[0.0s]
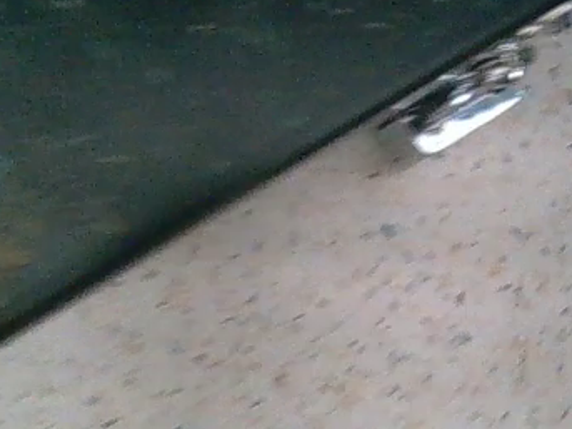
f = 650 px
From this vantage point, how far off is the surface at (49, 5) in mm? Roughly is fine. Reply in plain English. I'd say 94 millimeters.
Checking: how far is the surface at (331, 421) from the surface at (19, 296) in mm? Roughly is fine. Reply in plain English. ~112 millimeters
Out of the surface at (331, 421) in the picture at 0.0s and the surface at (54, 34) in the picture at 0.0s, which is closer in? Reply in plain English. Going with the surface at (54, 34) in the picture at 0.0s.
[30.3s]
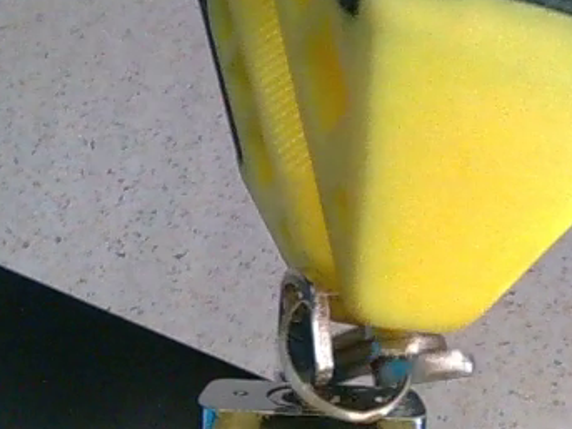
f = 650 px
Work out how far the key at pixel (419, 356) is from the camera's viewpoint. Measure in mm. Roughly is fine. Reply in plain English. About 81 millimeters.
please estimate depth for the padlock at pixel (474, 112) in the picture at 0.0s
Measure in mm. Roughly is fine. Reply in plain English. Its depth is about 157 millimeters.
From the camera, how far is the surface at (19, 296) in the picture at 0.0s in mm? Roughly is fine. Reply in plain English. Looks like 91 millimeters.
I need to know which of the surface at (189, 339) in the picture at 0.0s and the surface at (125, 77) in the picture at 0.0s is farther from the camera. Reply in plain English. The surface at (189, 339) in the picture at 0.0s is more distant.
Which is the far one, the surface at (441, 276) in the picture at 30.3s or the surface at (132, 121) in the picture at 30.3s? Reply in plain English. The more distant is the surface at (132, 121) in the picture at 30.3s.
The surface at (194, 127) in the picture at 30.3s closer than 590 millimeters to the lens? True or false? True.
